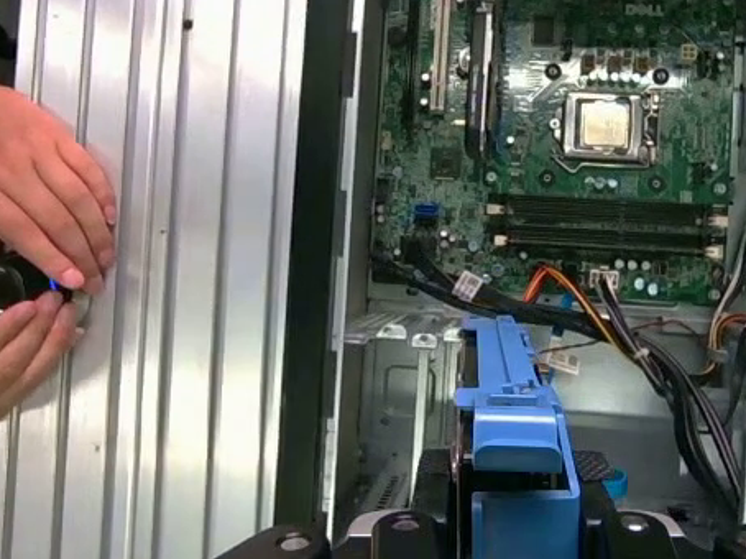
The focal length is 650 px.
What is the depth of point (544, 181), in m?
0.458
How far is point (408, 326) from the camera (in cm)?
35.4
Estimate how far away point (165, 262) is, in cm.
49.4
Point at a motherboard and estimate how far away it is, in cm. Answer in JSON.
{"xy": [556, 127], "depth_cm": 45.6}
